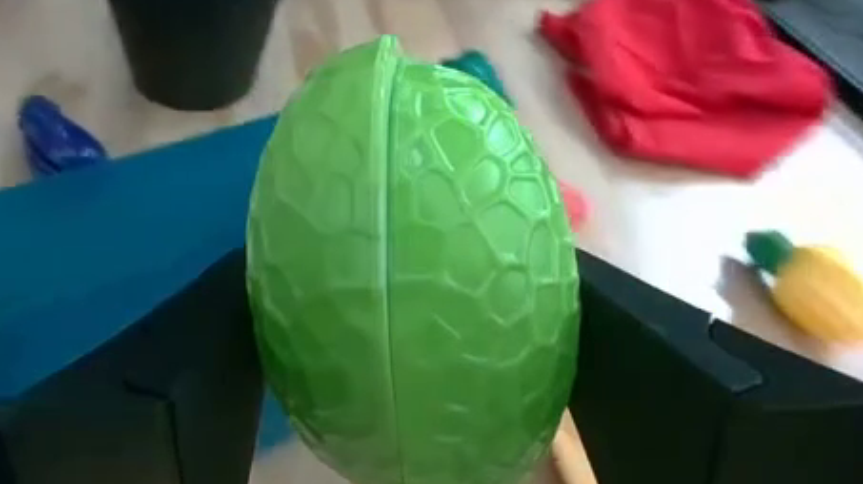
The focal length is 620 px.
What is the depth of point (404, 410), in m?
0.077
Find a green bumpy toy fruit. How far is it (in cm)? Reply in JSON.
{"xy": [414, 267], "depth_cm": 7.3}
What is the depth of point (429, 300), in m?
0.074
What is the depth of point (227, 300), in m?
0.081
